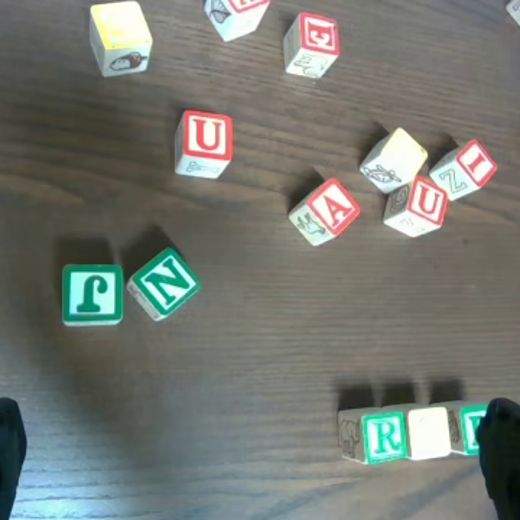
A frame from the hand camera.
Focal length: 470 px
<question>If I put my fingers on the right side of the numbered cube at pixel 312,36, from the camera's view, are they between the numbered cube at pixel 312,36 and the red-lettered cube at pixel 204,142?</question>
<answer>no</answer>
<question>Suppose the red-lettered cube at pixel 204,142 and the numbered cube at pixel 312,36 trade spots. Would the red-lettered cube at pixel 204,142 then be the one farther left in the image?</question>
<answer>no</answer>
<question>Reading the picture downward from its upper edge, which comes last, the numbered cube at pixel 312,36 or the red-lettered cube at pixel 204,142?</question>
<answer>the red-lettered cube</answer>
